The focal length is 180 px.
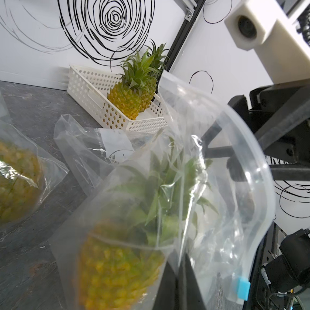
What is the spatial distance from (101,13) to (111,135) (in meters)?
0.374

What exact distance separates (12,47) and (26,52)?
0.029 m

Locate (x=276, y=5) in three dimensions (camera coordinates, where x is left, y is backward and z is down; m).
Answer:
(-0.087, -0.120, -0.100)

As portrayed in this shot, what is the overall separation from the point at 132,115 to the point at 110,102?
2.74 inches

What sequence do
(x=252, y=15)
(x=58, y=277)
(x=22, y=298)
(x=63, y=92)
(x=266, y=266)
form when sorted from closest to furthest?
(x=252, y=15)
(x=22, y=298)
(x=58, y=277)
(x=266, y=266)
(x=63, y=92)

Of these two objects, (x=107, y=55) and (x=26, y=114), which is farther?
(x=107, y=55)

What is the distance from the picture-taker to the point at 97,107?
537 mm

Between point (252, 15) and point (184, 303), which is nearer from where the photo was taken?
point (184, 303)

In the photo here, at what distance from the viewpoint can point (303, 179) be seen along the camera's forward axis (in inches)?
4.90

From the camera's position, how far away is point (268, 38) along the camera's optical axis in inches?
5.27

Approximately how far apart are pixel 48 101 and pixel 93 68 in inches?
7.27

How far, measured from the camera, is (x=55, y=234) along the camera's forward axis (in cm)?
28.3

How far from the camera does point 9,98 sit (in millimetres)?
455

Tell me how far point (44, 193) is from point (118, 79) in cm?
59.1

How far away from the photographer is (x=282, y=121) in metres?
0.114

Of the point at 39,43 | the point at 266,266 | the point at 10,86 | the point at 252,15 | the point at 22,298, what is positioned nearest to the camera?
the point at 252,15

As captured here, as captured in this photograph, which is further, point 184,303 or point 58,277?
point 58,277

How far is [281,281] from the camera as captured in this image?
1.229 ft

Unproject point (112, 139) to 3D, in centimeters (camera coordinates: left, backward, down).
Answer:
(9.5, -43.3, -3.3)

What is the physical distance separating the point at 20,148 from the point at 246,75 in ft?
2.374

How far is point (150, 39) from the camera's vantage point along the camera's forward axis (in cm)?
72.6

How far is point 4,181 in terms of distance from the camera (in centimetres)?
21.6

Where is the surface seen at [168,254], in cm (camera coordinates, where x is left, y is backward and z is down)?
(-0.7, -8.6, 4.5)
